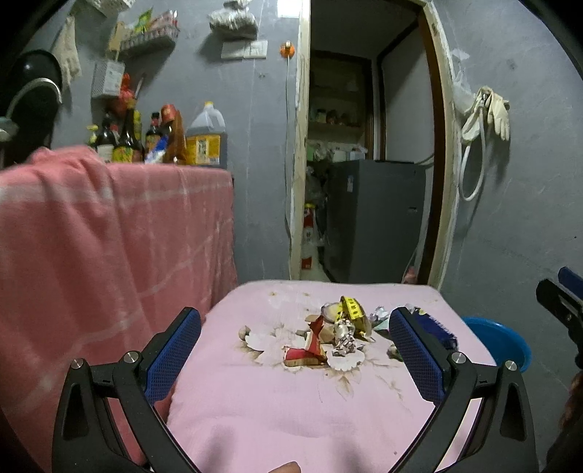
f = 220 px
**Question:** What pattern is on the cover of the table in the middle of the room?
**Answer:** A floral pattern

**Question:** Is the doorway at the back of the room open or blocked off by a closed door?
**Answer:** The doorway is open, showing the space behind it.

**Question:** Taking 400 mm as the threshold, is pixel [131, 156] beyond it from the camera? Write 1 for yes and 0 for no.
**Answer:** 1

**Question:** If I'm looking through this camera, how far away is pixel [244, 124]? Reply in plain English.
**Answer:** Somewhere near 677 mm.

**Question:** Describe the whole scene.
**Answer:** A room with grey walls has a table with a pale pink floral cover in the middle, holding a small cluster of colourful items. On the left, bottles stand on a surface draped in reddish-pink cloth, and at the back a doorway shows a dark grey appliance-like box. Black gripper parts are visible along the edges of the view.

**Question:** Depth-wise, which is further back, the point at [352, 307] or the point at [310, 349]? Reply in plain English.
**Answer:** That's the point at [352, 307].

